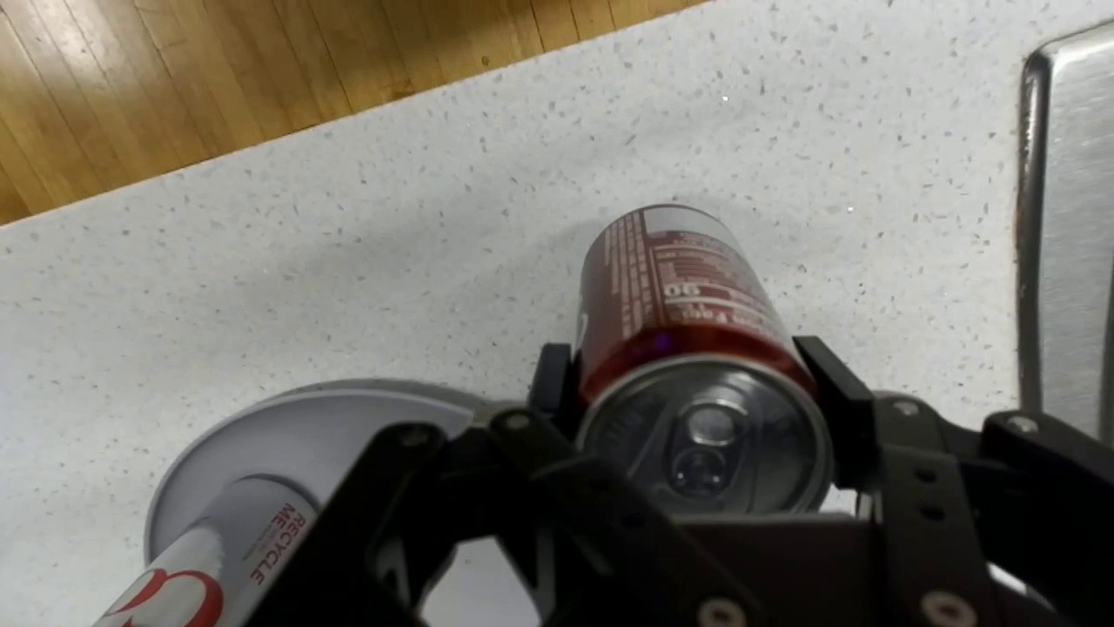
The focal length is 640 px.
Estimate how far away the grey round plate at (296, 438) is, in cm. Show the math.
Actual size ~ 16.5 cm
Edge pixels: (152, 500), (469, 394)
Size in pixels = sqrt((469 - 152)**2 + (500 - 394)**2) = 334 px
Depth = focal length * actual size / size in pixels = 640 * 16.5 / 334 = 31.6 cm
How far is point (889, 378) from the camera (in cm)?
26.5
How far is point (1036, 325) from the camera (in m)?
0.25
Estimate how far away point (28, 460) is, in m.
0.33
